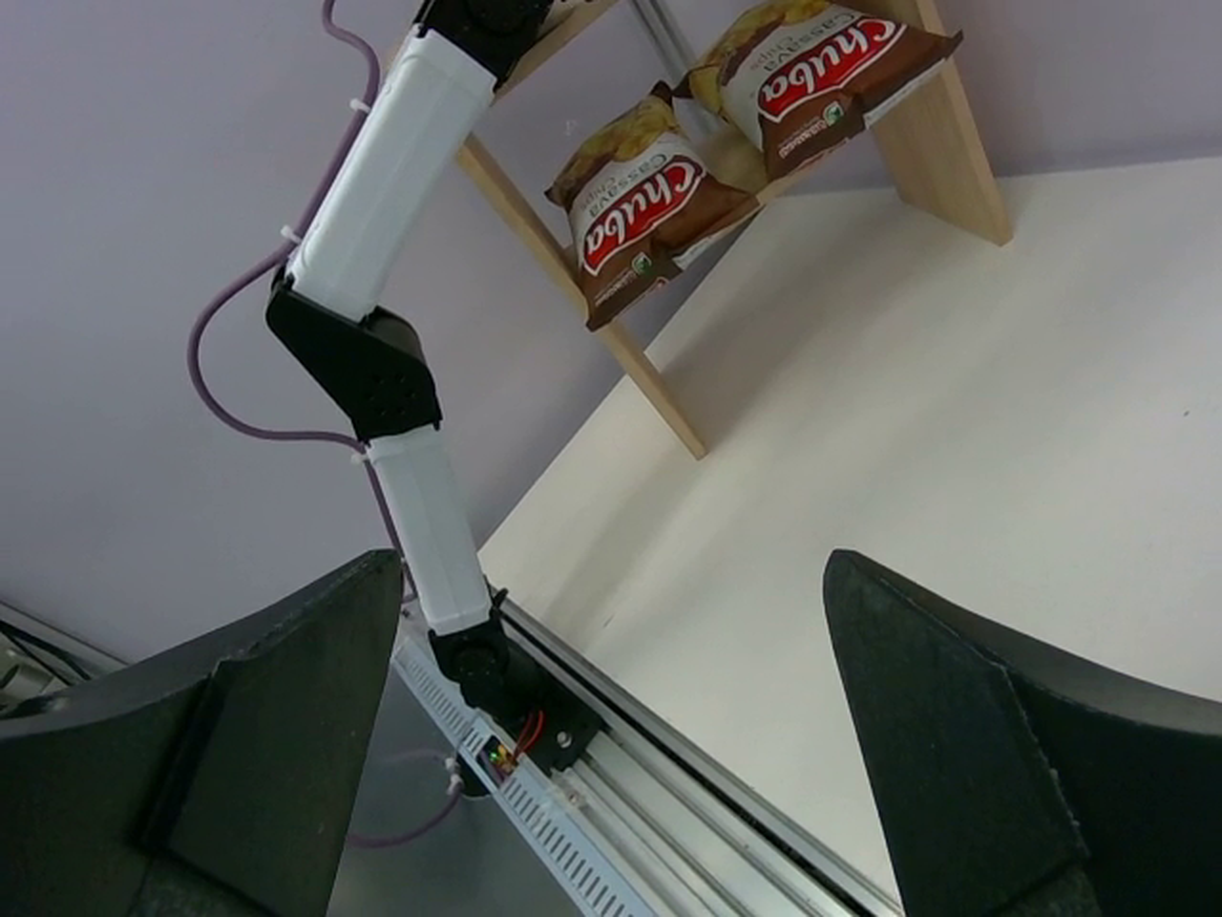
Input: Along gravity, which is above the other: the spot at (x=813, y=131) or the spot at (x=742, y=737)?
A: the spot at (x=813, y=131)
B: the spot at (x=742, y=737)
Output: A
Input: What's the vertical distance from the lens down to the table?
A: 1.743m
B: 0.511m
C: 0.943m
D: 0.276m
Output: B
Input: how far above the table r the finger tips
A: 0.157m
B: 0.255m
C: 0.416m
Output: C
